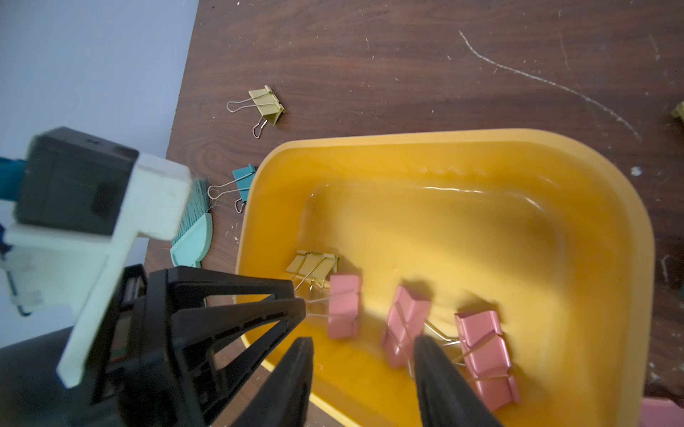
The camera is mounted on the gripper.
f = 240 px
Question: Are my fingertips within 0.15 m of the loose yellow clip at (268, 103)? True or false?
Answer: false

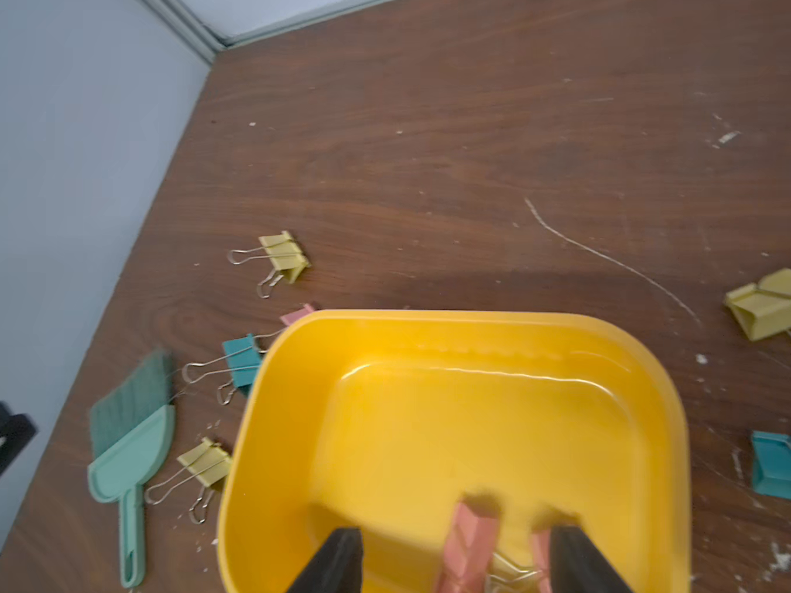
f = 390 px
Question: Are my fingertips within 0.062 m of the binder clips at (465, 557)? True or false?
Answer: false

